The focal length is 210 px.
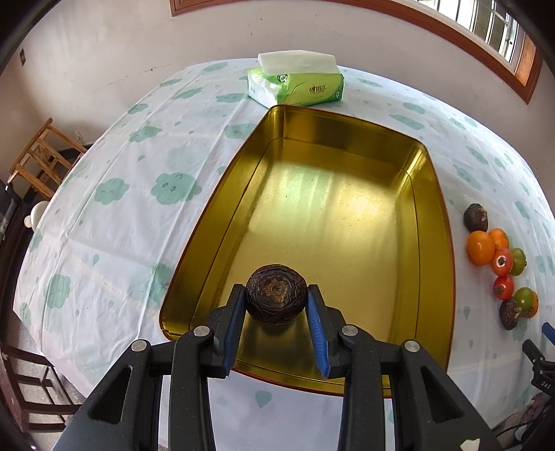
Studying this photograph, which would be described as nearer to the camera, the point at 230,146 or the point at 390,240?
the point at 390,240

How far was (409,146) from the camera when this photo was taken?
180 mm

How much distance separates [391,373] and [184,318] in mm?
122

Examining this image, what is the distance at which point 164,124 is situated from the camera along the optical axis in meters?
0.284

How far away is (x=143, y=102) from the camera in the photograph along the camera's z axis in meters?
0.349

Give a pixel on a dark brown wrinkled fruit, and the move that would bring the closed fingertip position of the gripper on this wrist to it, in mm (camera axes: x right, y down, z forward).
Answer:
(276,298), offset (0, -2, -22)

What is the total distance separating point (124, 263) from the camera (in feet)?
0.549

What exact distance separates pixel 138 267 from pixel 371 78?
0.618 meters

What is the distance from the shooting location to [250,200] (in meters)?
0.198

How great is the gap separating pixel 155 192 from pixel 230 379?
0.201 metres

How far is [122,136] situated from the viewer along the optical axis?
28.0 centimetres

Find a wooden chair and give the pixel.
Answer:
(38, 156)

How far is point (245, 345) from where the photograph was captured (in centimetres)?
13.7

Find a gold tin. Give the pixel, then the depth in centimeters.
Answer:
(347, 208), 19.4 centimeters

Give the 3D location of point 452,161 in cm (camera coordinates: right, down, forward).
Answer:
(28.6, -12.0, 24.3)

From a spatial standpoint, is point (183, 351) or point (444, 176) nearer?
point (183, 351)

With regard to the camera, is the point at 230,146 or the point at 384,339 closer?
the point at 384,339

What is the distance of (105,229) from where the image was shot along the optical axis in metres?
0.186

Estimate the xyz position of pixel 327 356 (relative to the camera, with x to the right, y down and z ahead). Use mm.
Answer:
(19, 44, 68)

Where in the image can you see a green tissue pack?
(295, 82)

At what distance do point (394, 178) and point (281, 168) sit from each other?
132 mm
